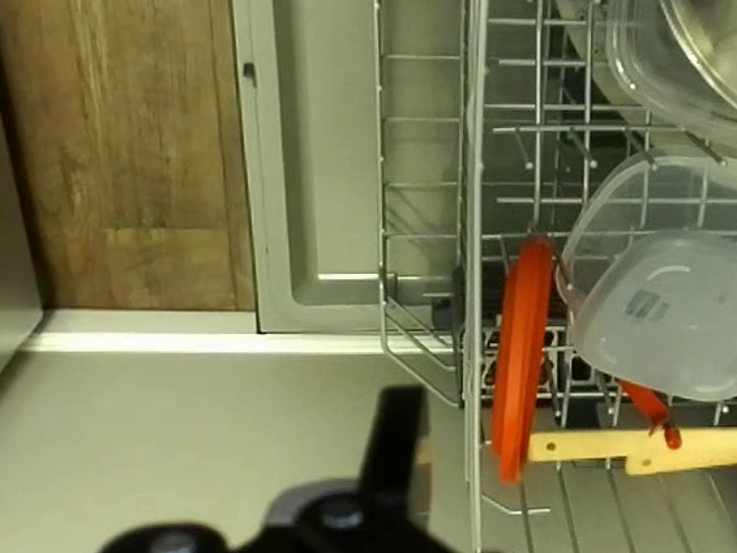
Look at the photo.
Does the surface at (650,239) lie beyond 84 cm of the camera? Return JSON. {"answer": false}
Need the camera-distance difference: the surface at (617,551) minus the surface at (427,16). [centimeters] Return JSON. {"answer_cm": -26.6}
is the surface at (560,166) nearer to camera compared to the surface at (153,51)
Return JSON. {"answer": true}
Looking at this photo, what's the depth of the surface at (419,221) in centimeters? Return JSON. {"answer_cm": 103.0}
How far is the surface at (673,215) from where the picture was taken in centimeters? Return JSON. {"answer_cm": 57.7}
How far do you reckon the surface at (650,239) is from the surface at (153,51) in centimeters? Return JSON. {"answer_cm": 75.1}
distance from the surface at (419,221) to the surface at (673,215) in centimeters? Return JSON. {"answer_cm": 47.2}
